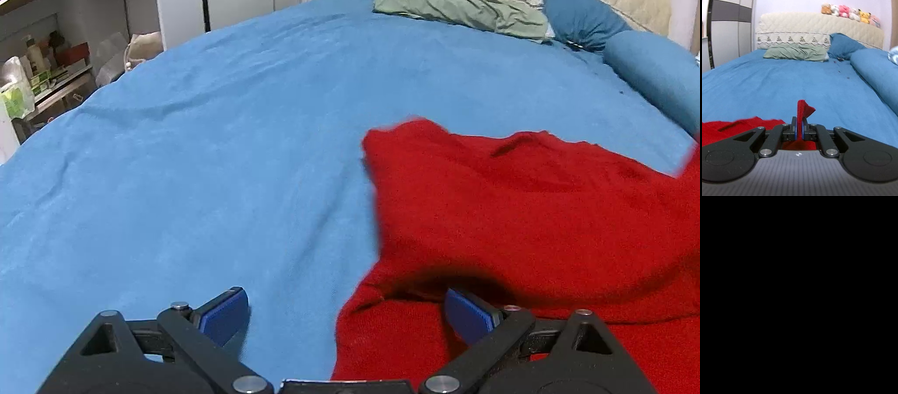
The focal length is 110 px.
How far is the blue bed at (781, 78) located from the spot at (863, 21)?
Approximately 55.1 inches.
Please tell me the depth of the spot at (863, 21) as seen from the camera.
41.7 inches.
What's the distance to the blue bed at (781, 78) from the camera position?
Looks like 22.5 inches.
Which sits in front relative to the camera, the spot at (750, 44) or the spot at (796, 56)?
The spot at (796, 56), it seems.
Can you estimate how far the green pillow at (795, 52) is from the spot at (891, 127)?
I get 35.9 inches.
